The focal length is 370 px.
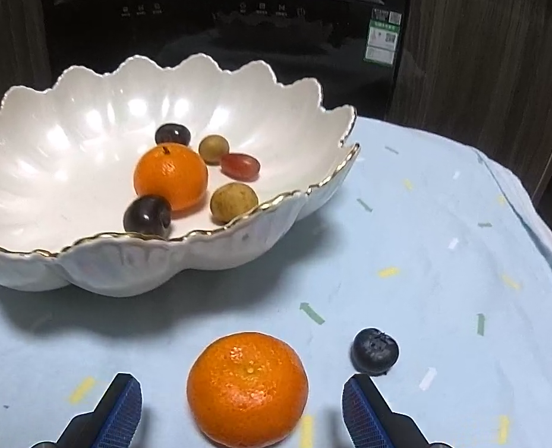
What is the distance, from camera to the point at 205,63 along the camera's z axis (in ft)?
1.050

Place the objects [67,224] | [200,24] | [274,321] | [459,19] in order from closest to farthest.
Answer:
[274,321]
[67,224]
[459,19]
[200,24]

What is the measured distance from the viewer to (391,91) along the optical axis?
51.5 cm

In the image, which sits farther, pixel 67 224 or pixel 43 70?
pixel 43 70

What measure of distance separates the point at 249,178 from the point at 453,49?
1.366ft

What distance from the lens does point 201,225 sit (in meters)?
0.213

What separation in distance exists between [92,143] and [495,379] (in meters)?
0.336

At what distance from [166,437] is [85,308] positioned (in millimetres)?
81

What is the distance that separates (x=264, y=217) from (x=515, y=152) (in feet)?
1.920

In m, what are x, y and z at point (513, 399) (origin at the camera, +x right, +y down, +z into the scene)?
(0.122, 0.080, 0.138)

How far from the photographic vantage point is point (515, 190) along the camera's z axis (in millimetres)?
299

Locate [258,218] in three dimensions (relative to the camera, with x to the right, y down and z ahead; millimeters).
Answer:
(-6, -2, 130)

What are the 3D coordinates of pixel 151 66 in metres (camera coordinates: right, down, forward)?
(-0.115, -0.157, 0.317)

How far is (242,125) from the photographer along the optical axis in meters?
0.302

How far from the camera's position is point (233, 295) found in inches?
7.12

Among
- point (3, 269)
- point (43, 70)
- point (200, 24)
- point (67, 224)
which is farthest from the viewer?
point (43, 70)

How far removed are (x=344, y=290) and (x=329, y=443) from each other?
0.086 meters

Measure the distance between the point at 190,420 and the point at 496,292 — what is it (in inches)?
7.55

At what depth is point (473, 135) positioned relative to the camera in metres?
0.524

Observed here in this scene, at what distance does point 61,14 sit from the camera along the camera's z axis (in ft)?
1.562

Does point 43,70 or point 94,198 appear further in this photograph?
point 43,70

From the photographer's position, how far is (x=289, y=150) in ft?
0.862
